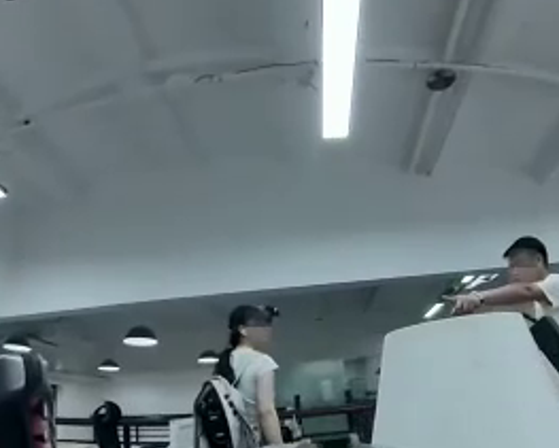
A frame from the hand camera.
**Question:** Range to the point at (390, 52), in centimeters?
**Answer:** approximately 263.0 cm

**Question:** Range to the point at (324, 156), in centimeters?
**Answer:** approximately 380.8 cm

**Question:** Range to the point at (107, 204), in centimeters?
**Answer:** approximately 411.2 cm

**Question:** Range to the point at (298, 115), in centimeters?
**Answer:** approximately 334.6 cm

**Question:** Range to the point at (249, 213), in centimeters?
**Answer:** approximately 372.0 cm

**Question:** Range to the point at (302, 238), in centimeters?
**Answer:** approximately 348.8 cm

